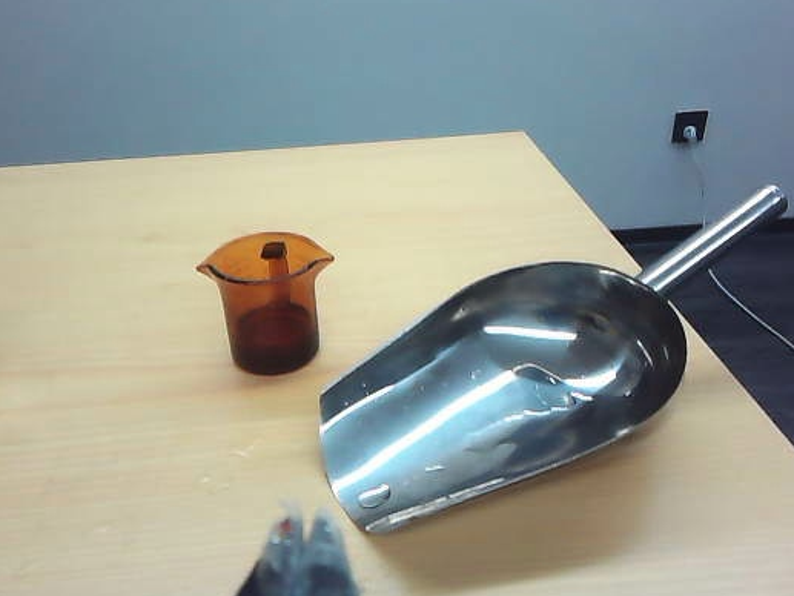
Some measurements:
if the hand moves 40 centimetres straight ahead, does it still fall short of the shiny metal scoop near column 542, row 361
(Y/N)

N

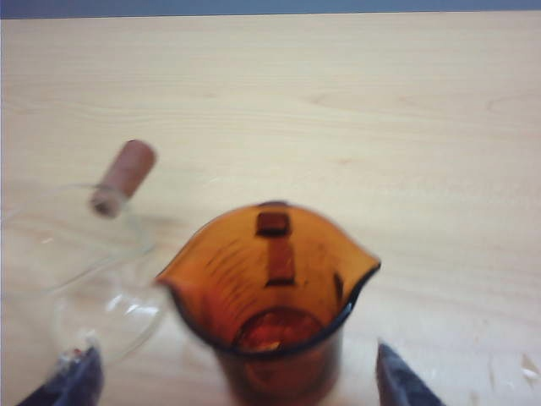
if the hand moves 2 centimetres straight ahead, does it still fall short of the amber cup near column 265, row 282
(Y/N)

Y

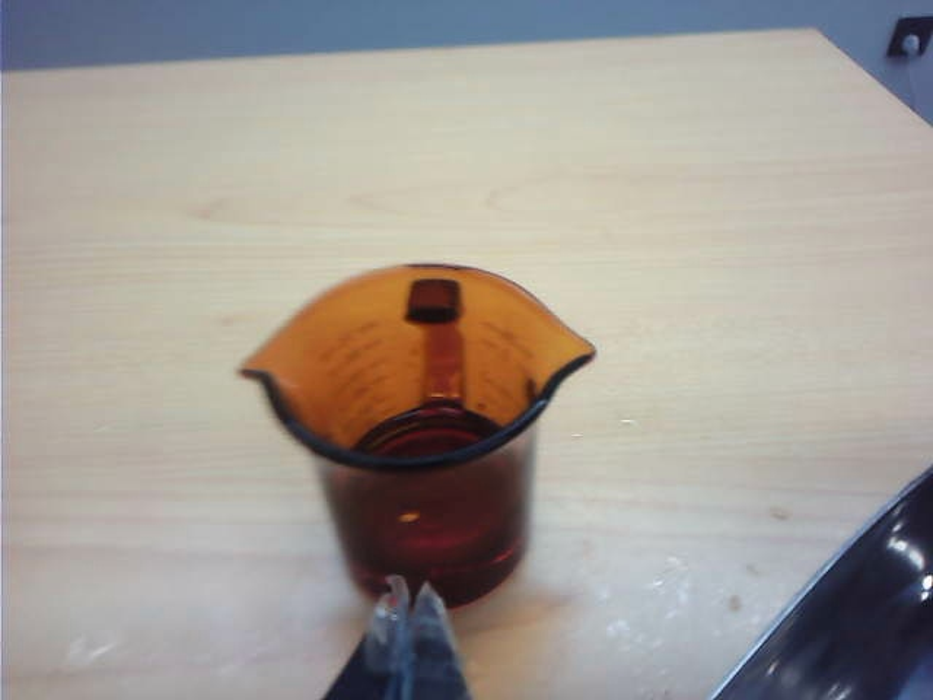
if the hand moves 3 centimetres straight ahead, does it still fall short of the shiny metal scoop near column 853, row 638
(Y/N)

N

